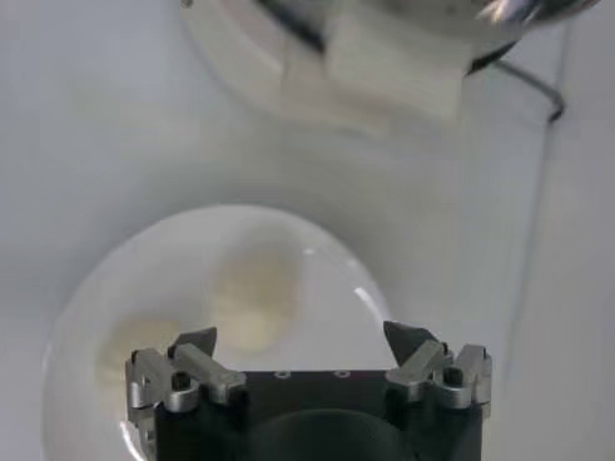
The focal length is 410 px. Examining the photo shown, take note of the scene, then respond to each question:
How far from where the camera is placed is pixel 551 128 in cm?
52.1

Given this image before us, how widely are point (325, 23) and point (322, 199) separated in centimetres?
20.2

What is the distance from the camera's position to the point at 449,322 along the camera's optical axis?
0.454 meters

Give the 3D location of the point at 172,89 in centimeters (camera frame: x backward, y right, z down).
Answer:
(-36.4, -12.1, -12.6)

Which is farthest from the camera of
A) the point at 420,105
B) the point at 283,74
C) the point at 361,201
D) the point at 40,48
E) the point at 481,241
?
the point at 481,241

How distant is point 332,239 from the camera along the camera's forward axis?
1.256ft

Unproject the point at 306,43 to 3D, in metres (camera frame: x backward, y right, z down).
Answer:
(-0.246, -0.001, -0.111)

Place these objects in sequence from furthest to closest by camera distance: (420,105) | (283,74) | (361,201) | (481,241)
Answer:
(481,241), (361,201), (283,74), (420,105)

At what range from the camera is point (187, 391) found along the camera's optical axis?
143 mm

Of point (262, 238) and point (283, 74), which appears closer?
point (283, 74)

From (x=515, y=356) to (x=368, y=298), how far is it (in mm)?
216

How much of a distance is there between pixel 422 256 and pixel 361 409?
1.049ft

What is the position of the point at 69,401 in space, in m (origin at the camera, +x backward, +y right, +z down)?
(-0.313, -0.189, 0.136)

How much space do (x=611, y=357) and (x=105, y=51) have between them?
26.19 inches

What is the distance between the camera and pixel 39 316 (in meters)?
0.317

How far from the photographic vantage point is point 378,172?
1.422 feet

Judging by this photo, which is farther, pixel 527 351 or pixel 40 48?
pixel 527 351

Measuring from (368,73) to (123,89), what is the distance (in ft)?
0.789

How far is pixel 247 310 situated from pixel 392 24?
0.260m

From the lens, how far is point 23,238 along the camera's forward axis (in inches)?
12.43

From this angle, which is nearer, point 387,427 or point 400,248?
point 387,427

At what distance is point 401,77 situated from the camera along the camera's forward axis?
214mm

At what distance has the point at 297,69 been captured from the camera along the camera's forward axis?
0.256 m
